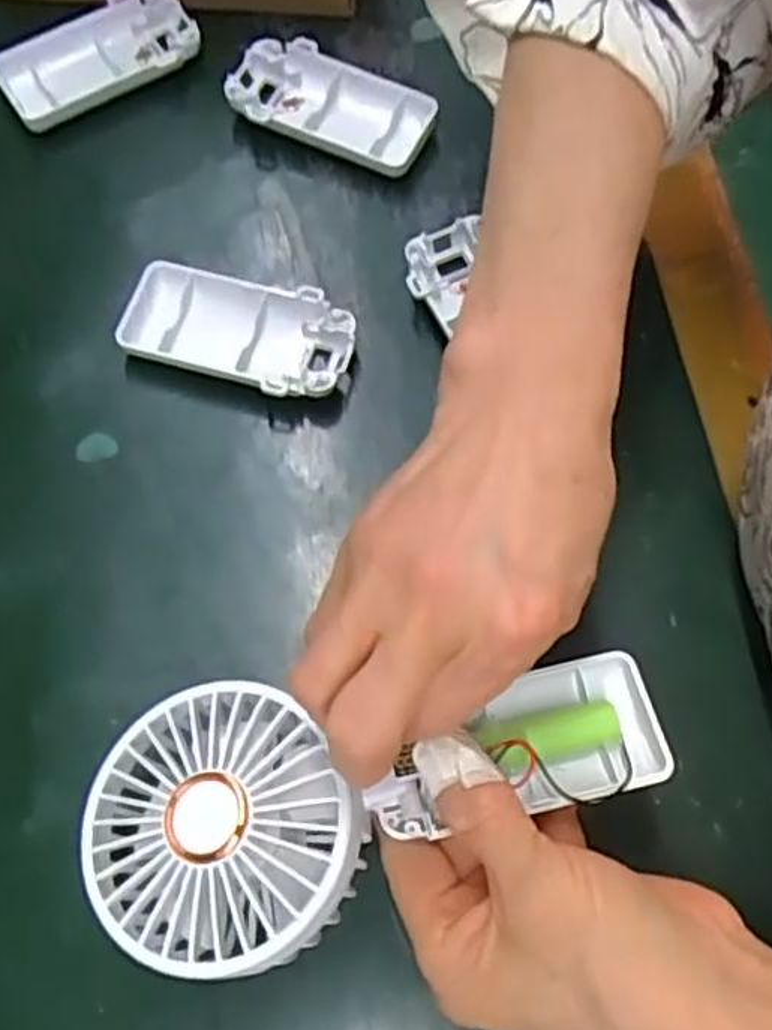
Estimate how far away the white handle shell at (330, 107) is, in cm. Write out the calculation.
Endpoints: (239, 62), (424, 149)
Real span ≈ 9.7 cm
Span in pixels = √((424 - 239)² + (149 - 62)²) = 204 px
Focal length ≈ 870 px
Distance = focal length × real span / span in pixels = 870 × 9.7 / 204 = 41.4 cm
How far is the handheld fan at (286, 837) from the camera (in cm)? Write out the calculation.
Endpoints: (92, 911), (630, 656)
Real span ≈ 18.8 cm
Span in pixels = √((630 - 92)² + (911 - 656)²) = 595 px
Distance = focal length × real span / span in pixels = 870 × 18.8 / 595 = 27.5 cm
